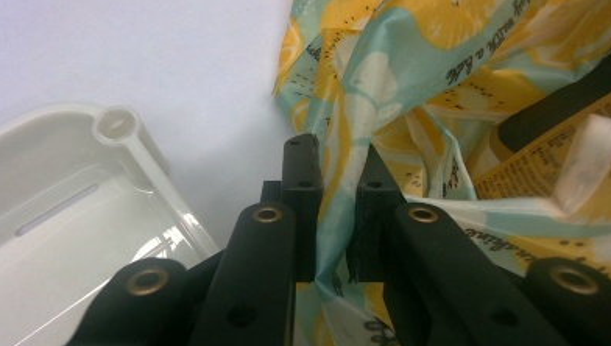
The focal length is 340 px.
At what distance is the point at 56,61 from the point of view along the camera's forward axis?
178 mm

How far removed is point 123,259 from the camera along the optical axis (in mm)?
135

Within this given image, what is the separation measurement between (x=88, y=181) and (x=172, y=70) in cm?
7.1

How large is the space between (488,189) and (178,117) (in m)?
0.143

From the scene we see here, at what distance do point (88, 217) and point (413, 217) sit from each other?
13.4cm

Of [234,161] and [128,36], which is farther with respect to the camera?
[128,36]

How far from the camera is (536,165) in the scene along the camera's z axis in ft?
0.358

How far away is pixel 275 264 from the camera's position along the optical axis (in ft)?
0.202

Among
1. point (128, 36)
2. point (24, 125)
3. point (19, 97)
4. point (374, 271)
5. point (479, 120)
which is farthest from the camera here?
point (128, 36)

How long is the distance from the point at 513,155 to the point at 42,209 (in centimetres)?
19.0

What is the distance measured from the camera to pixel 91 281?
0.131 meters

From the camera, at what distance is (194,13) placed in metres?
0.200

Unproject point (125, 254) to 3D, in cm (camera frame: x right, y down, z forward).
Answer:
(-7.3, 3.3, 13.6)

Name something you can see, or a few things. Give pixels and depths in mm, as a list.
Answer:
- bag [440,49]: 104 mm

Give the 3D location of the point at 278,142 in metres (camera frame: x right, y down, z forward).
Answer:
(-0.013, -0.015, 0.165)

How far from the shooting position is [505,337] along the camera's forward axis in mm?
46

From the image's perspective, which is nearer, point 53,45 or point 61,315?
point 61,315

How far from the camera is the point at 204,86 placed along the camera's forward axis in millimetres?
177
